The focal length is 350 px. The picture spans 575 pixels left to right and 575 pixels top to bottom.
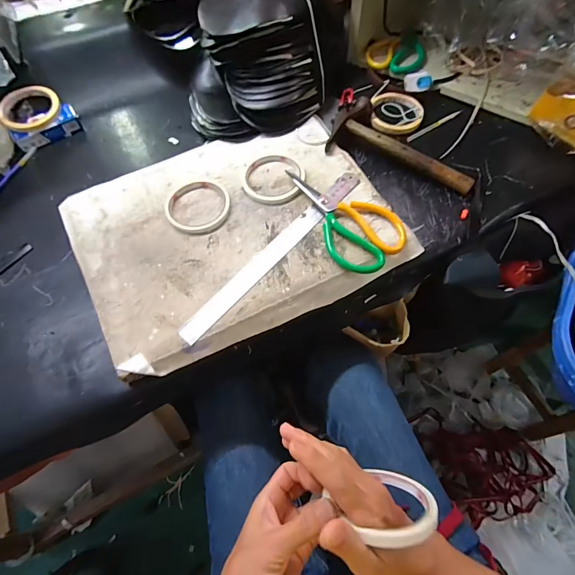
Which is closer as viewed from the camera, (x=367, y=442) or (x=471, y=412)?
(x=367, y=442)

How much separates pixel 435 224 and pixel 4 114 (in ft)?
2.325

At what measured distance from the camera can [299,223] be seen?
1.544 ft

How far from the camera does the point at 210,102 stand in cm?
59.3

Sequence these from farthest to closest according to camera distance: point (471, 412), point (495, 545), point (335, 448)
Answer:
point (471, 412)
point (495, 545)
point (335, 448)

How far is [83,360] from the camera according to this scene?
0.424 m

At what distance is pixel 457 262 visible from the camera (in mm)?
480

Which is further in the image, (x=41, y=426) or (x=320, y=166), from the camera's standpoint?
(x=320, y=166)

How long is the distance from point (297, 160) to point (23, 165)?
0.451m

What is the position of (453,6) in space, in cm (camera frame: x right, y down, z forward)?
(30.0, -50.6, 63.7)

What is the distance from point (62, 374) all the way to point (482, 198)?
23.96 inches

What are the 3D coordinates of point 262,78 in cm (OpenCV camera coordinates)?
(-3.6, -31.9, 54.3)

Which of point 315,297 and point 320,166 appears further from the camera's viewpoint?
point 320,166

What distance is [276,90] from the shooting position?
0.545 meters

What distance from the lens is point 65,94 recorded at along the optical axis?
63.0 centimetres

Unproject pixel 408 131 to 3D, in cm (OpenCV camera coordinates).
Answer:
(20.1, -25.8, 57.6)

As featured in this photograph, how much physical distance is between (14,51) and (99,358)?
531 mm

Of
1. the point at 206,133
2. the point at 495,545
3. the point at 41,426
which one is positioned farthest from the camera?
the point at 495,545

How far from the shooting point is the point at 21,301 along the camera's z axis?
46.1cm

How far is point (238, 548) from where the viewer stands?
264 millimetres

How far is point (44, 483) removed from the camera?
90.1 centimetres

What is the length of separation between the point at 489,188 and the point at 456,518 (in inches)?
17.69

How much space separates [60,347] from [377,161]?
0.519 meters
